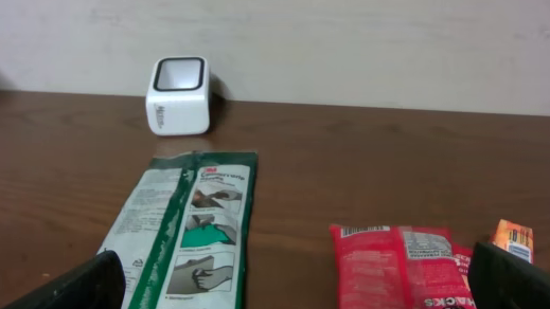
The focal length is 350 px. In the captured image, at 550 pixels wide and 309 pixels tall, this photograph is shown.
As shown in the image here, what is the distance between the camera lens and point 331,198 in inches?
15.22

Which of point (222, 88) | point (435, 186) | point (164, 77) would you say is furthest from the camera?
point (222, 88)

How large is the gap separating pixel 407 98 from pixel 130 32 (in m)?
0.479

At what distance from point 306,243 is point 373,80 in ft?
1.118

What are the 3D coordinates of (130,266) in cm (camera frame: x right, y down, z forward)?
(-12.0, 9.4, 29.3)

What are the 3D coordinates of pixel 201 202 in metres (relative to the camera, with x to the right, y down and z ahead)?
(-0.074, 0.050, 0.358)

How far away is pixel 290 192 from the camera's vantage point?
398 millimetres

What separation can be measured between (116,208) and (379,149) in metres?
0.338

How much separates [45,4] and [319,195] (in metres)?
0.560

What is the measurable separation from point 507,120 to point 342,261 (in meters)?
0.449

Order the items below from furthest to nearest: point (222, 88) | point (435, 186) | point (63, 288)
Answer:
1. point (222, 88)
2. point (435, 186)
3. point (63, 288)

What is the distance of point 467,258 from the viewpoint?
0.279m

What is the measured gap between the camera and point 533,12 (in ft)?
1.558

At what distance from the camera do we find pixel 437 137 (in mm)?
504

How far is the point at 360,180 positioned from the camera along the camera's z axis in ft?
1.356

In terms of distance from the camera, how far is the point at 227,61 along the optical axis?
0.585 metres

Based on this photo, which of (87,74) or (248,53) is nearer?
(248,53)

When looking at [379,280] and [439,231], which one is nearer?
[379,280]

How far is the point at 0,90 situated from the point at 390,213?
757 millimetres

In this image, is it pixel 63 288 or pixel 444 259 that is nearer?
pixel 63 288

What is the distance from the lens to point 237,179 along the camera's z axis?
394mm

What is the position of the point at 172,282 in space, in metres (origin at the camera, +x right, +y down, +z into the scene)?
(-0.082, 0.103, 0.280)

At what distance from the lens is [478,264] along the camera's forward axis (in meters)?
0.090
